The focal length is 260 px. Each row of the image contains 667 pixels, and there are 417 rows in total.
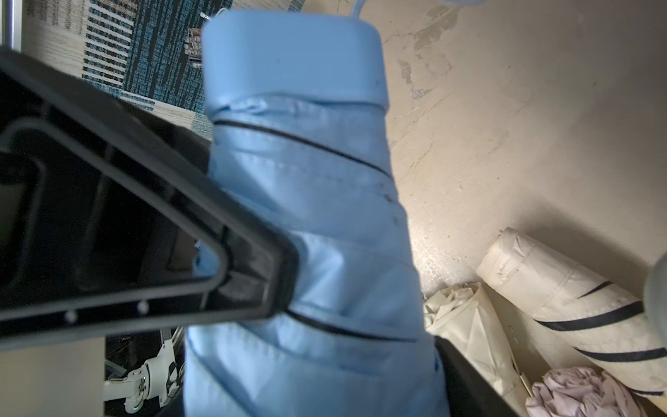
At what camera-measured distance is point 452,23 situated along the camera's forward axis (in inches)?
12.56

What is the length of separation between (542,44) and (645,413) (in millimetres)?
298

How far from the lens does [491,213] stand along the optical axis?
0.280 meters

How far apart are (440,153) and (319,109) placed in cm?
29.3

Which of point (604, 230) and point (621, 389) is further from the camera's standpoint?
point (604, 230)

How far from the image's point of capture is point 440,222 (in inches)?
12.54

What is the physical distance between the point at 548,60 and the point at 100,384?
38.5 cm

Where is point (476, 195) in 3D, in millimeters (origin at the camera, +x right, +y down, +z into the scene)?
(162, -13, 291)

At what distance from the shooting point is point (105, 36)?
0.496m

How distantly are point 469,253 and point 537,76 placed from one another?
18.2 centimetres

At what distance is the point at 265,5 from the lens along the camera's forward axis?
57.2 centimetres

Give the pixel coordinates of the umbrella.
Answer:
[301, 178]

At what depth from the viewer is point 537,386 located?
21.5cm

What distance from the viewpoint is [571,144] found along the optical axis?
0.236m

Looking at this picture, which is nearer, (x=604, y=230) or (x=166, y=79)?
(x=604, y=230)

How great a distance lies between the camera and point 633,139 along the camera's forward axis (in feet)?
0.685

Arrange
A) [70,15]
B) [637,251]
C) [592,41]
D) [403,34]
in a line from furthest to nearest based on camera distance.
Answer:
1. [70,15]
2. [403,34]
3. [592,41]
4. [637,251]

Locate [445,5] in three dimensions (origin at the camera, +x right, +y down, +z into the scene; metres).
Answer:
(0.143, -0.240, 0.326)
